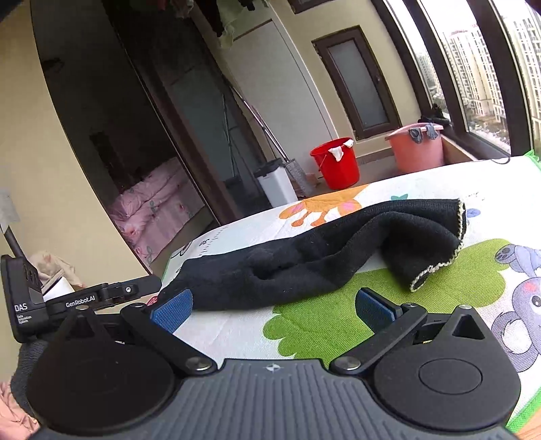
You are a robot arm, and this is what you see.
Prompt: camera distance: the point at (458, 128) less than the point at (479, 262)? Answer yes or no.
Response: No

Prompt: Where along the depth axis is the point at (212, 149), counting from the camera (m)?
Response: ~2.09 m

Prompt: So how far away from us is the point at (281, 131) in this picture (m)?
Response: ~2.13 m

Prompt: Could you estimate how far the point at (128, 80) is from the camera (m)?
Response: ~1.88 m

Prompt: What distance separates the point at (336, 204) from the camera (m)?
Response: ~0.44 m

